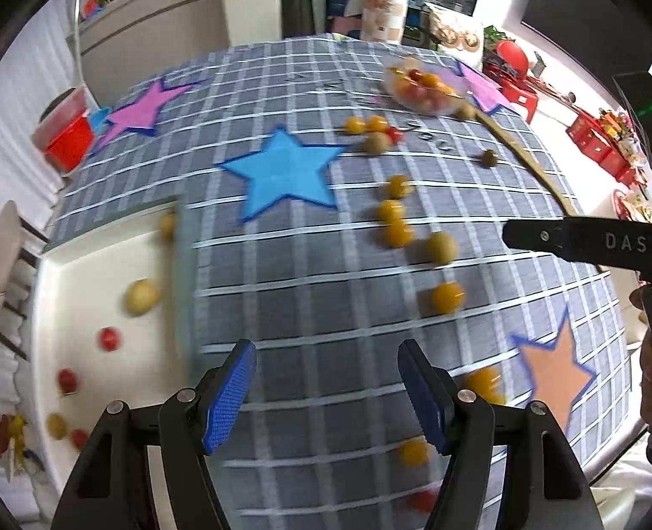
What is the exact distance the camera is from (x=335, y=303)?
18.7 cm

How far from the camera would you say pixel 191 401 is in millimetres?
68

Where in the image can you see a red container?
(67, 138)

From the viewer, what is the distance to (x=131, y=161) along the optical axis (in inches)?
9.79

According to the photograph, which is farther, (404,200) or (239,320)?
(404,200)

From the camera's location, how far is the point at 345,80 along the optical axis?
315 mm

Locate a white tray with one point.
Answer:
[91, 282]

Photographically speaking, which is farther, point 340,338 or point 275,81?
point 275,81

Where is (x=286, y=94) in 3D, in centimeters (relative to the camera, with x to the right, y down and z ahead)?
(-5.3, -23.0, 29.6)

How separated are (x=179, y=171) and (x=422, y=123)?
11.42 inches

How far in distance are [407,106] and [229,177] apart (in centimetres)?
23.7

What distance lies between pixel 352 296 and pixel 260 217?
10.1 centimetres

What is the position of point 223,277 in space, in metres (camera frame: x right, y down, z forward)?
(-0.080, 0.009, 0.192)

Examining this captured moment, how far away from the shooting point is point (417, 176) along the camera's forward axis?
0.24 metres

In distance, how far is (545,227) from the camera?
0.11 m

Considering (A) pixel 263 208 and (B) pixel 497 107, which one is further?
(B) pixel 497 107

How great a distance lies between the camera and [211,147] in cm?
25.2

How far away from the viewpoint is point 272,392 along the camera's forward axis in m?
0.16

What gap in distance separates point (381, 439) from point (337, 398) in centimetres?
4.4

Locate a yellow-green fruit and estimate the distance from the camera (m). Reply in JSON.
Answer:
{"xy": [142, 297], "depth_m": 0.158}
